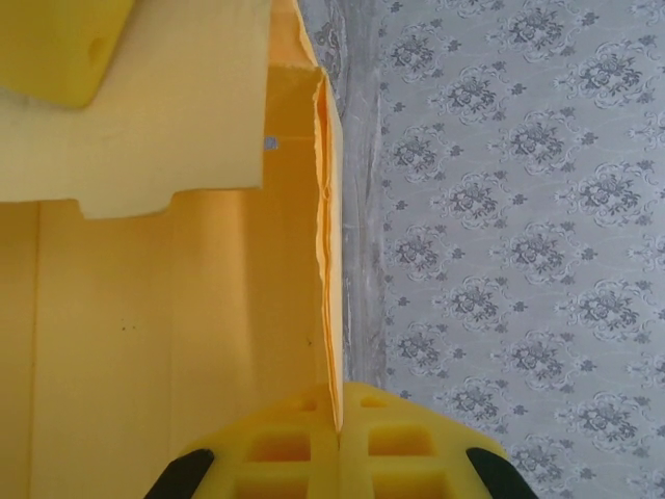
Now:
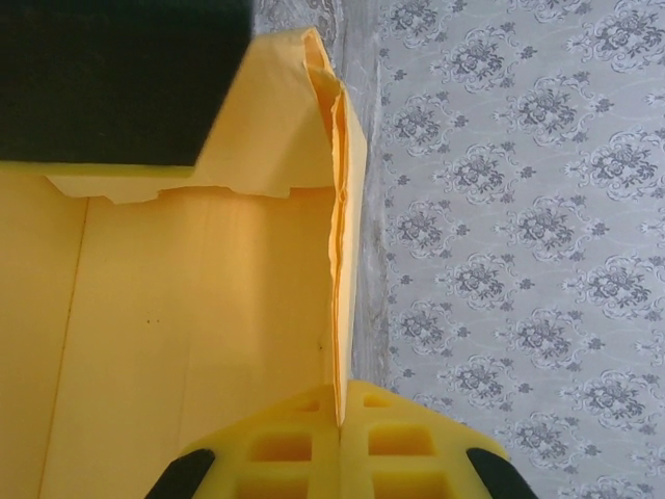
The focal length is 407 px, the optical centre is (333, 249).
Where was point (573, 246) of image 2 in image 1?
[563, 270]
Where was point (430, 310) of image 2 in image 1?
[427, 331]
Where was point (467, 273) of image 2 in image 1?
[462, 296]
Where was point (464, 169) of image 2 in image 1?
[460, 196]
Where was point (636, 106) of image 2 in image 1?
[618, 140]
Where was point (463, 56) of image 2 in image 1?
[458, 91]
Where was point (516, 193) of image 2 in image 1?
[509, 219]
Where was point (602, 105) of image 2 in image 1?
[587, 138]
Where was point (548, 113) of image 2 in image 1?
[537, 145]
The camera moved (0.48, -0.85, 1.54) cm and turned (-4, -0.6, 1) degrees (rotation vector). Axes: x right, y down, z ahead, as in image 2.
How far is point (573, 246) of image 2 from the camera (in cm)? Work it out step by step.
In image 1: (563, 270)
Lens distortion: small
Without the rotation = (563, 270) rotated by (4, 0.6, -1) degrees = (569, 238)
Shift in y = 238 - 246 = -8 px, too small to triangulate
Depth by eye ~ 40.5 cm
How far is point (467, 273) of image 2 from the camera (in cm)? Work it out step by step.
In image 1: (462, 296)
Lens distortion: small
Without the rotation = (462, 296) rotated by (4, 0.6, -1) degrees = (467, 265)
Shift in y = 265 - 273 = -8 px, too small to triangulate
Depth by eye ~ 44.9 cm
